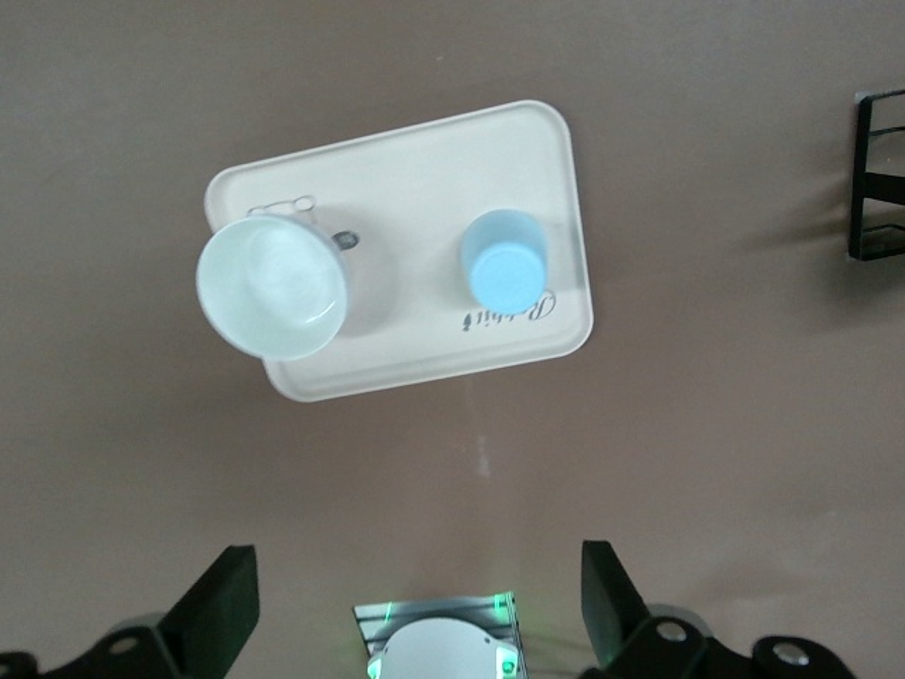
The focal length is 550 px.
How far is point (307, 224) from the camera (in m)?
0.425
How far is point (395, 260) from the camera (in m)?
0.482
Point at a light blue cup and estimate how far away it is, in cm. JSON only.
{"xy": [504, 244], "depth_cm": 39.3}
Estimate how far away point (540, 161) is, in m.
0.445
